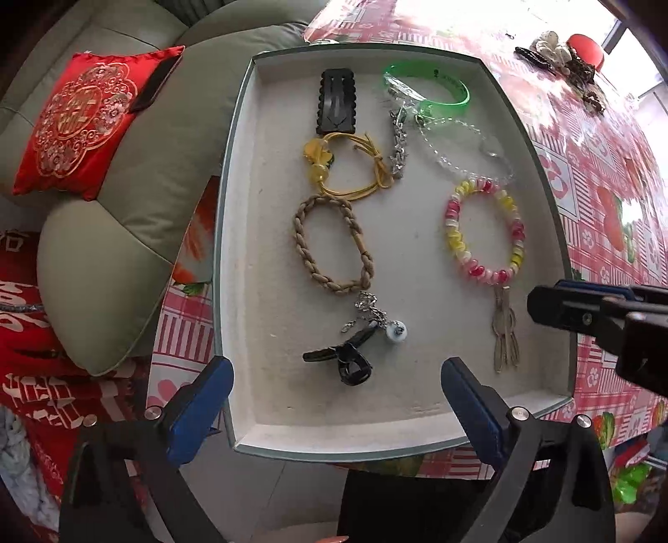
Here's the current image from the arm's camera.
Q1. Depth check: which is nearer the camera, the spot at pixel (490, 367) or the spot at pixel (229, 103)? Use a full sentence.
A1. Measured from the camera, the closer of the spot at pixel (490, 367) and the spot at pixel (229, 103) is the spot at pixel (490, 367).

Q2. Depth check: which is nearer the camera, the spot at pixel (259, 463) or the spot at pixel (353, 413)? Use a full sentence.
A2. Measured from the camera, the closer of the spot at pixel (259, 463) and the spot at pixel (353, 413) is the spot at pixel (353, 413).

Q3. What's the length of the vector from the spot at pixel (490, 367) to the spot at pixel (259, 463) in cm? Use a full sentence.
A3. From the spot at pixel (490, 367) to the spot at pixel (259, 463) it is 82.6 centimetres.

